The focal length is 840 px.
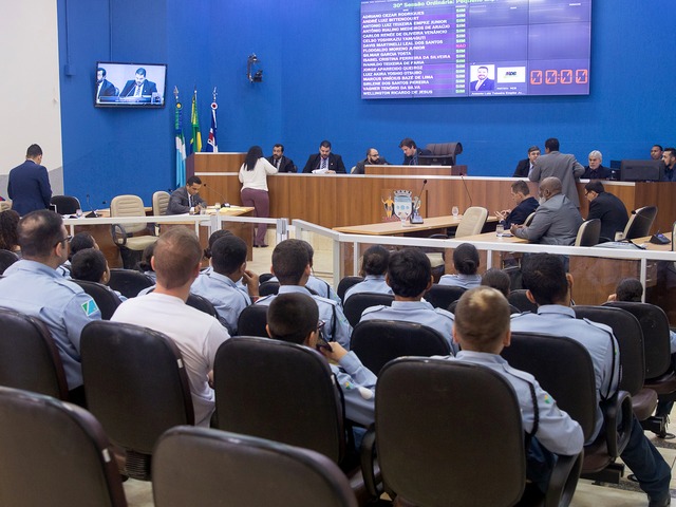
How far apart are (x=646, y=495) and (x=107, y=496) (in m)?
2.42

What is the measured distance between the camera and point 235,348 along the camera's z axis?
2.37 m

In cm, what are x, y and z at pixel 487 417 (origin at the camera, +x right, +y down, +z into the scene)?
(37, 41, 211)

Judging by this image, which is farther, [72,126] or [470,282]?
[72,126]

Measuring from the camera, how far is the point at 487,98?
12.7m

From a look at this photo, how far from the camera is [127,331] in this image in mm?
2477

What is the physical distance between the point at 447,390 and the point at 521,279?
11.5 ft

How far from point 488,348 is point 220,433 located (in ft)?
3.47

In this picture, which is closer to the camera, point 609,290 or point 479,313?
point 479,313

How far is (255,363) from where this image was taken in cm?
235

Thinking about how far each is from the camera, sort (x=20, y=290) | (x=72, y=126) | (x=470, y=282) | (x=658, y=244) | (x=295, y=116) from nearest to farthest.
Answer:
(x=20, y=290), (x=470, y=282), (x=658, y=244), (x=72, y=126), (x=295, y=116)

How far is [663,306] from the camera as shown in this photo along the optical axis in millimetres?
5148

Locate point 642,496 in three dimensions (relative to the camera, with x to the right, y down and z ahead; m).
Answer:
(1.20, 0.96, 3.32)

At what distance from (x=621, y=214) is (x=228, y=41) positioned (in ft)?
26.0

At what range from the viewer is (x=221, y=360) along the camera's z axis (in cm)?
241

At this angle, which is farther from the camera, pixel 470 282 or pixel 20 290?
pixel 470 282

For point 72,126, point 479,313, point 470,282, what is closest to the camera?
point 479,313

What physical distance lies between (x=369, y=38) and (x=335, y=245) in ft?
26.2

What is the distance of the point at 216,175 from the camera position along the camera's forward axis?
1198 cm

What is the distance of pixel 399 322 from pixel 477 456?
837mm

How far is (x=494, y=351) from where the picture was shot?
2346 millimetres

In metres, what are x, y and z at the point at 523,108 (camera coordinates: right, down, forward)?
(2.74, -2.15, 12.49)

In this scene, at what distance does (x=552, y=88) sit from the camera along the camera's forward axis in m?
12.1
